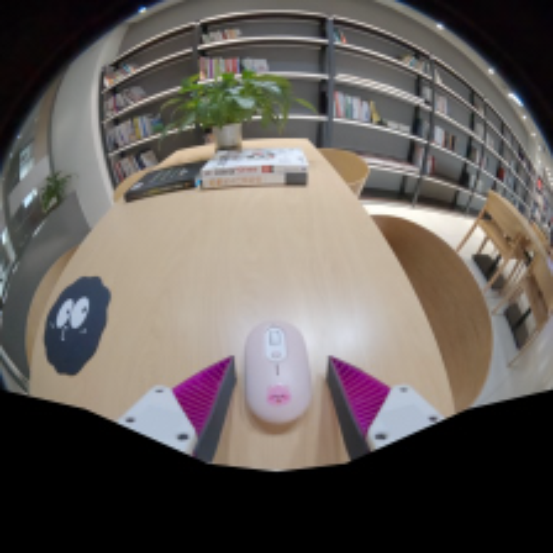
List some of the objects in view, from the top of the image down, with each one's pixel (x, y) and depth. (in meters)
- thick white book: [265, 161]; 0.491 m
- wooden chair: [351, 169]; 0.806 m
- black book: [186, 176]; 0.511 m
- thick white book: [267, 178]; 0.489 m
- wooden table: [188, 272]; 0.298 m
- pink computer mouse: [277, 371]; 0.168 m

